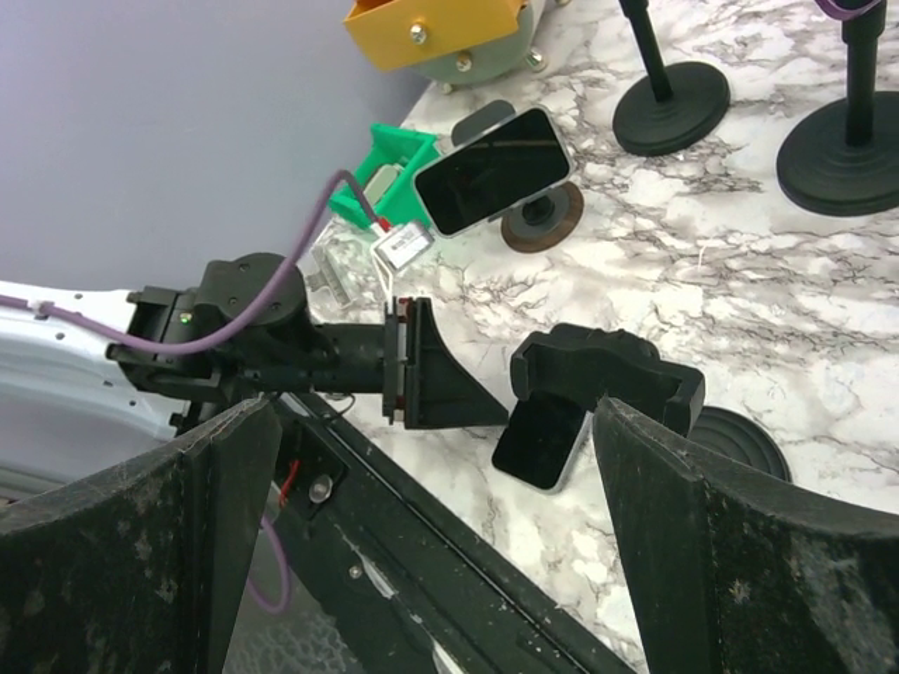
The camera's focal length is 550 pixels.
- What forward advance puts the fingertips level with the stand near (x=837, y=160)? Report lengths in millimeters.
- It's 297 mm.
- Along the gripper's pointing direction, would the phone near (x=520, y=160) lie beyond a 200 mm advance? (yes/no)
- Yes.
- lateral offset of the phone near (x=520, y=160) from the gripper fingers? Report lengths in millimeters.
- 70 mm right, more or less.
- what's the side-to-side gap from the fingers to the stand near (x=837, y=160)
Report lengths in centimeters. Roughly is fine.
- About 31 cm right, I think.
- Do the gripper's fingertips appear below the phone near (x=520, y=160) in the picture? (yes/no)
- Yes.
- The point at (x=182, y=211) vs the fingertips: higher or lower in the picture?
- In the picture, the point at (x=182, y=211) appears higher than the fingertips.
